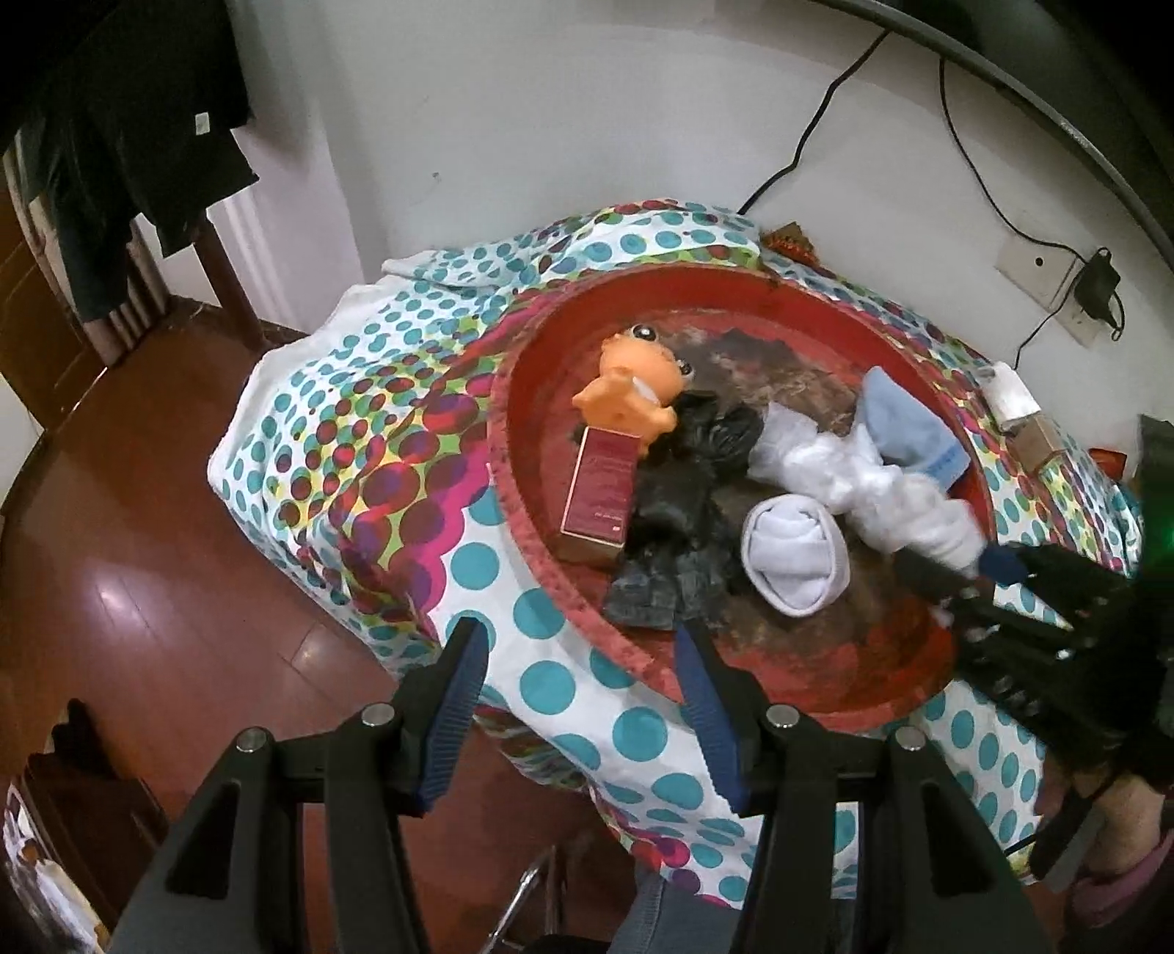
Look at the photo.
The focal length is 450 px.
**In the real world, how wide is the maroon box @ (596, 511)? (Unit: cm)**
2.8 centimeters

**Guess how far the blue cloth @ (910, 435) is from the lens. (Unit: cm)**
23.0 centimeters

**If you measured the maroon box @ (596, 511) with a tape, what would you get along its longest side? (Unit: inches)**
2.6 inches

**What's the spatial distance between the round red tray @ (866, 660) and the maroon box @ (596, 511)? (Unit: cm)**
16.2 centimeters

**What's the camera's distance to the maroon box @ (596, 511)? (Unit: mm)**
196 millimeters

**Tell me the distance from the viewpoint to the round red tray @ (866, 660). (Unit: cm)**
19.1 centimeters

